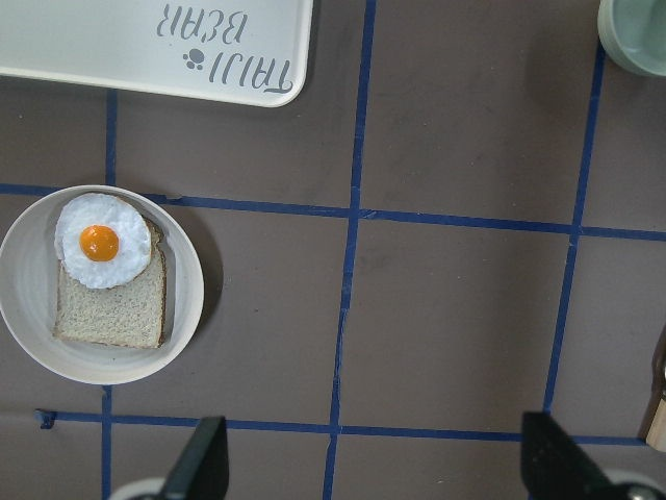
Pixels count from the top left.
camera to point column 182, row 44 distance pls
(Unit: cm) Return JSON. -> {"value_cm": 46.4}
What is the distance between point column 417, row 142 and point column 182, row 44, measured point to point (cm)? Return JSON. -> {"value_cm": 24.8}
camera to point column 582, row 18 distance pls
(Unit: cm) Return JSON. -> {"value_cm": 48.1}
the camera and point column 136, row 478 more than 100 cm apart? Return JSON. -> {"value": false}
